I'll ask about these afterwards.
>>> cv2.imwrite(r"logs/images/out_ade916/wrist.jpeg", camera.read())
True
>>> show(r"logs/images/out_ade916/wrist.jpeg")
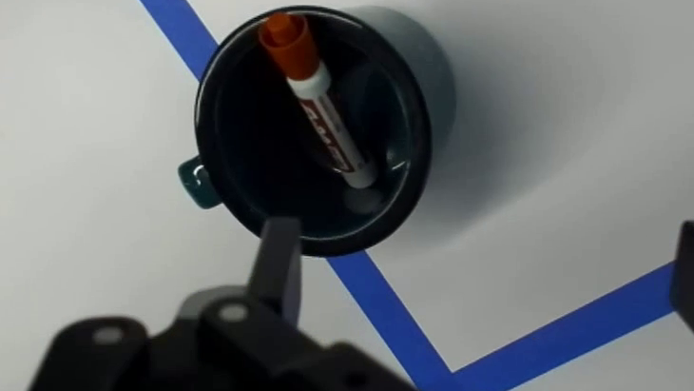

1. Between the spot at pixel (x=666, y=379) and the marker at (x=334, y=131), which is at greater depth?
The spot at pixel (x=666, y=379).
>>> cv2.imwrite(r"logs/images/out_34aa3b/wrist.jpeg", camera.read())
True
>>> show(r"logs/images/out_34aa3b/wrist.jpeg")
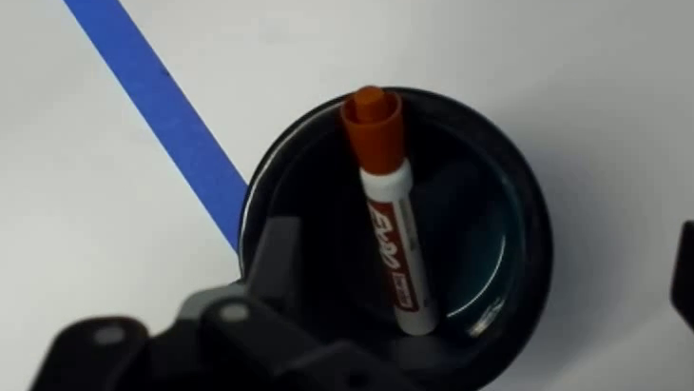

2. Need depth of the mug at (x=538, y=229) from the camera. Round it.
Approx. 22 cm.
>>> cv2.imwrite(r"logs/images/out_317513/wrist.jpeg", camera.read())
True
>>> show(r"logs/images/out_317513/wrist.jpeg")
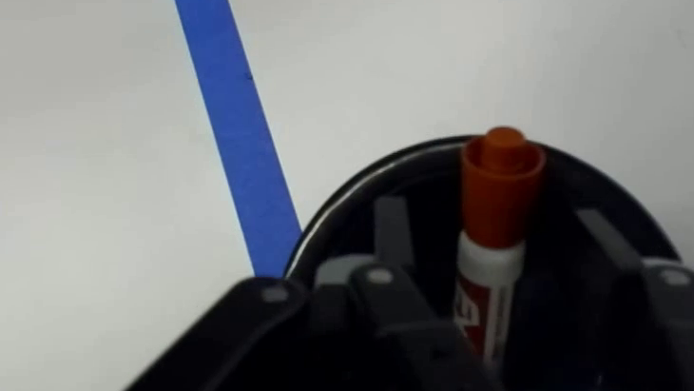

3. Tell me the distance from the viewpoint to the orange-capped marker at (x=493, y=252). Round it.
Approx. 17 cm.
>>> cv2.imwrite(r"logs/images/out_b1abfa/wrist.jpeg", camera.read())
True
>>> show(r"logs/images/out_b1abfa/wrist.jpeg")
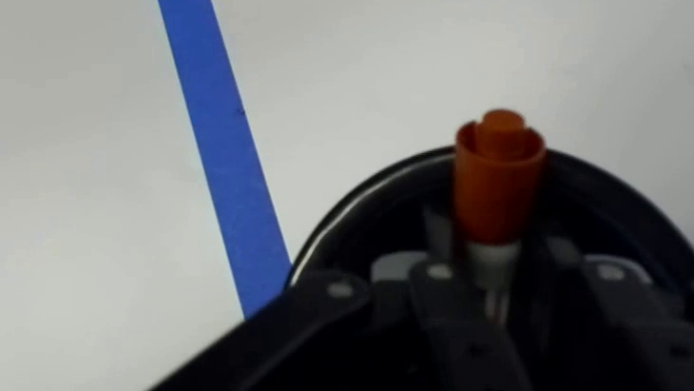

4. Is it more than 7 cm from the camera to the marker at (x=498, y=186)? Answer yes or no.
Yes.
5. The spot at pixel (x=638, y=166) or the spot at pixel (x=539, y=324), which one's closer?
The spot at pixel (x=539, y=324).
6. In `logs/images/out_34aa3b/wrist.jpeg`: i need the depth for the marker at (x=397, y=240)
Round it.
Approx. 25 cm.
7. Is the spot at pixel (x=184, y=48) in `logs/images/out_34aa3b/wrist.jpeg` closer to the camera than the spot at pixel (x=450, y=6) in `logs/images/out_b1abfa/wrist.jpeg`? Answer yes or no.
No.
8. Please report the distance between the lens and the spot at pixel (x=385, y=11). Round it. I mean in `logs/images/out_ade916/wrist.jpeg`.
Approx. 35 cm.
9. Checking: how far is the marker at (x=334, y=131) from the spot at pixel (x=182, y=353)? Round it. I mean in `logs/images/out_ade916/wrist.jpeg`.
Approx. 20 cm.
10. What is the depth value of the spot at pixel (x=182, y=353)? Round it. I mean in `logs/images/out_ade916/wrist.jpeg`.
Approx. 11 cm.
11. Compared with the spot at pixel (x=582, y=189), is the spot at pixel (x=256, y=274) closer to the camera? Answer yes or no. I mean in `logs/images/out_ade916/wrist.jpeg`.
Yes.
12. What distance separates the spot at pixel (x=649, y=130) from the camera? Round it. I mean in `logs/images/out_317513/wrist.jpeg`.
Approx. 26 cm.
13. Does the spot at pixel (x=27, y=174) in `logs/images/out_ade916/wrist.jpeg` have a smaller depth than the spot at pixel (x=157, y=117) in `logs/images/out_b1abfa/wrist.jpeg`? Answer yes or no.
No.
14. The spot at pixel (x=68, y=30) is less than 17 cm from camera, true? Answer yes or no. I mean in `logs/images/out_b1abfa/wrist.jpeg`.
No.
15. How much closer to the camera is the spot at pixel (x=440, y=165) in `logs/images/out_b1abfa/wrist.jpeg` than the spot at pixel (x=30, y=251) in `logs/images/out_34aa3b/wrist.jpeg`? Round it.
18 cm.
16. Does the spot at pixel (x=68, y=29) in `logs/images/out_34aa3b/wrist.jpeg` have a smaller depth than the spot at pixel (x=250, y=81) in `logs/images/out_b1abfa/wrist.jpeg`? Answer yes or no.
No.
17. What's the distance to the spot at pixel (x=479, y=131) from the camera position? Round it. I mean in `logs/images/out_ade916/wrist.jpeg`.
Approx. 36 cm.
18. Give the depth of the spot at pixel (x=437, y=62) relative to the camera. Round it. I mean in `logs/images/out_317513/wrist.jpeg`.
Approx. 28 cm.
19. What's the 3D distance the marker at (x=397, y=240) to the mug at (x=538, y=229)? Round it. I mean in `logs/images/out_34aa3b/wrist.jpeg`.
Approx. 5 cm.
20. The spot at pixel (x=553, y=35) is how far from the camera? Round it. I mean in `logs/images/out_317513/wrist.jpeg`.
Approx. 27 cm.
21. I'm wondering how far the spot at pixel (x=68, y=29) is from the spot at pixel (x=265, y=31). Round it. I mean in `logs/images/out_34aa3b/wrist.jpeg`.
Approx. 10 cm.
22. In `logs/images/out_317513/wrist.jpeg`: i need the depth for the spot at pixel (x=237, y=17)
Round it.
Approx. 31 cm.
